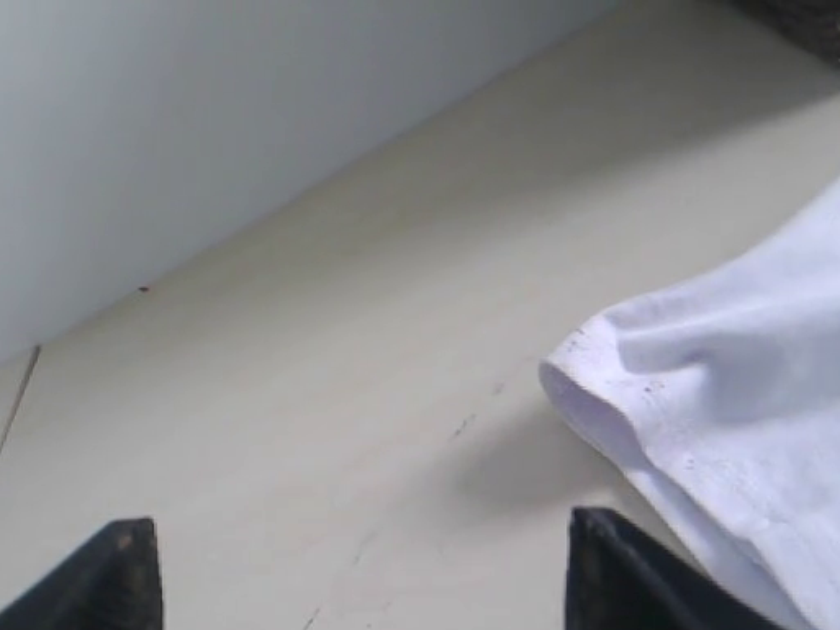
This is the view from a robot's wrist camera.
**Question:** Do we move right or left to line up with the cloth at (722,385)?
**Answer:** Looks like right.

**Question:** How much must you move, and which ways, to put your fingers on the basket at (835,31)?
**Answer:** 0.245 m right, 0.082 m up and 0.345 m forward from the fingertips.

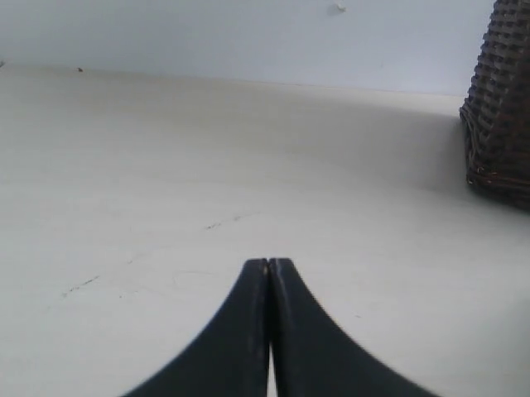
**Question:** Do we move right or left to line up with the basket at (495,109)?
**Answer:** Looks like right.

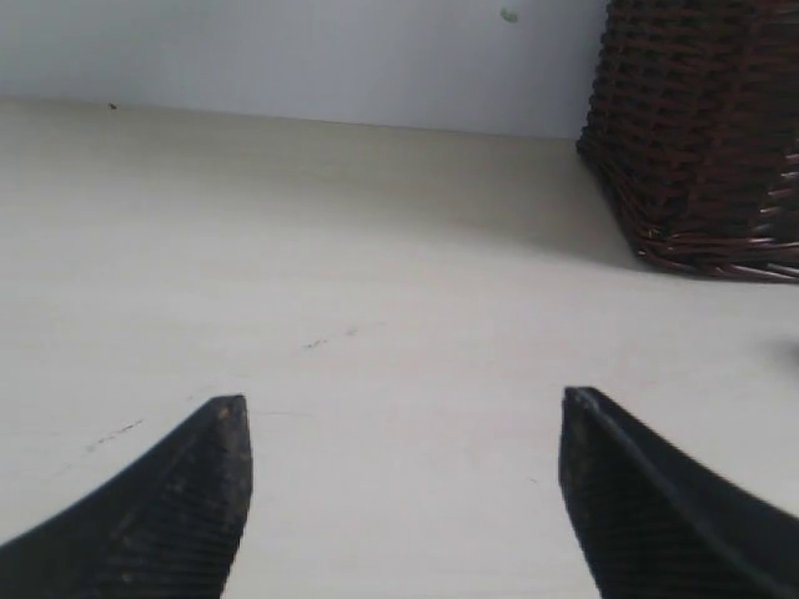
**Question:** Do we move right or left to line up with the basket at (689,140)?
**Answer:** Looks like right.

